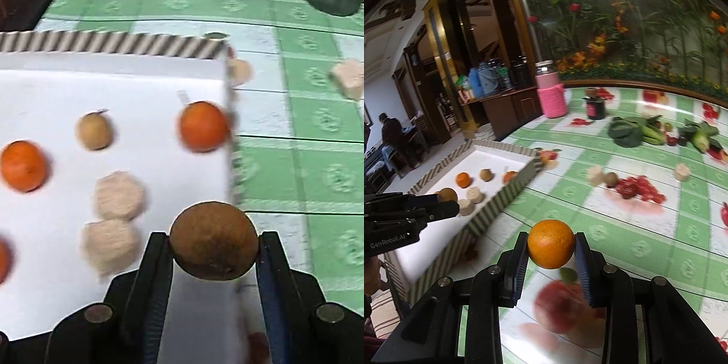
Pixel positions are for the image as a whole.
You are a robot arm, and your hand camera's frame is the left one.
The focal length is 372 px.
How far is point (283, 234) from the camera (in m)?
0.210
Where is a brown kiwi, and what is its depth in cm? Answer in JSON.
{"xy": [213, 241], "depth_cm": 10.9}
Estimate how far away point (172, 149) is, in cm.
24.1
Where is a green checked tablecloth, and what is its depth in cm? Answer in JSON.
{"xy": [352, 175], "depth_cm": 23.9}
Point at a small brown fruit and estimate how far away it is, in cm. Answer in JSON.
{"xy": [94, 131], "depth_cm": 22.3}
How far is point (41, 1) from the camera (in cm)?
35.6
